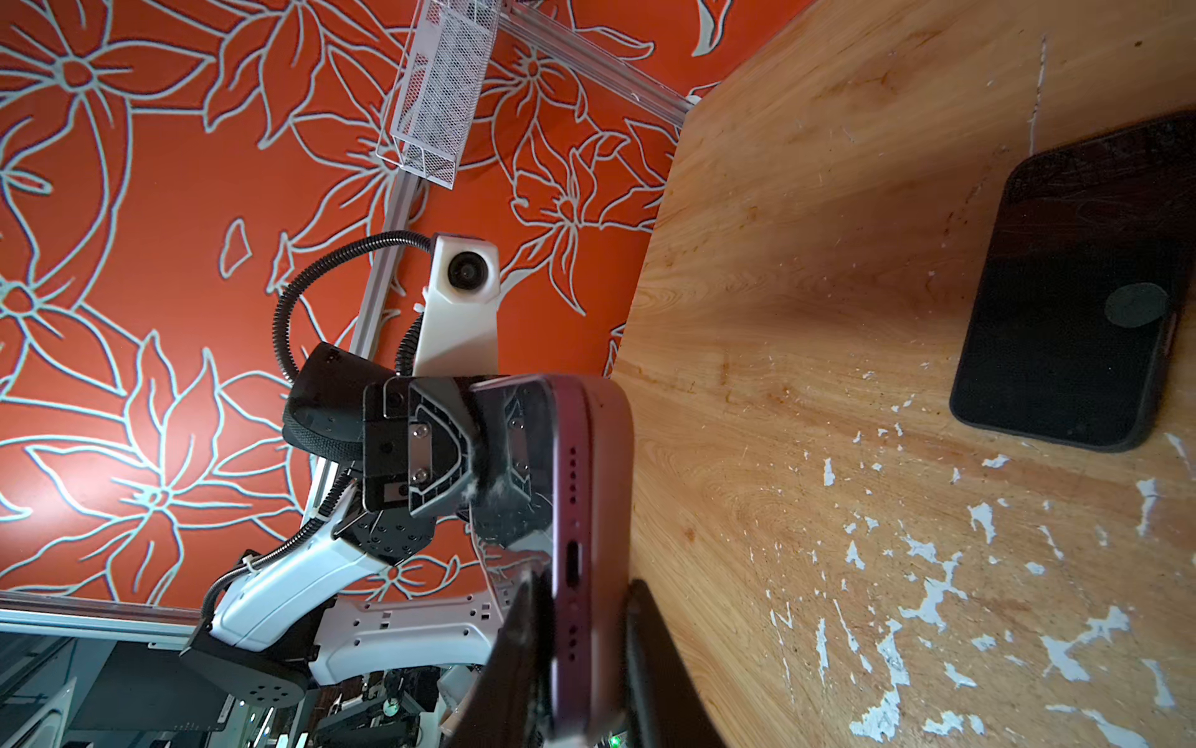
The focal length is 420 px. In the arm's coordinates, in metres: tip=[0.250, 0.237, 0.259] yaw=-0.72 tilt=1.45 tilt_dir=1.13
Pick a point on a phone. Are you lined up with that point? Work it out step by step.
Phone: at (567, 492)
Going straight down, the gripper lands at: (579, 601)
Gap right in the picture ~ 0.023 m (as if seen from straight overhead; perspective puts the point's pixel left of the landing spot)
Gap up in the picture ~ 0.011 m
Picture right, in the arm's axes = (cos(yaw), sin(yaw)) = (cos(-0.72), sin(-0.72)) = (0.752, -0.659)
Picture up, in the arm's axes = (-sin(yaw), cos(yaw)) = (0.659, 0.752)
Move = gap right * picture right + gap up * picture up = 0.023 * (0.752, -0.659) + 0.011 * (0.659, 0.752) = (0.025, -0.007) m
Target = tip + move = (0.250, 0.237) + (0.025, -0.007) = (0.275, 0.230) m
Length of the move = sqrt(0.025**2 + (-0.007)**2) = 0.026 m
Lined up (within 0.02 m)? 0.026 >= 0.02, so no
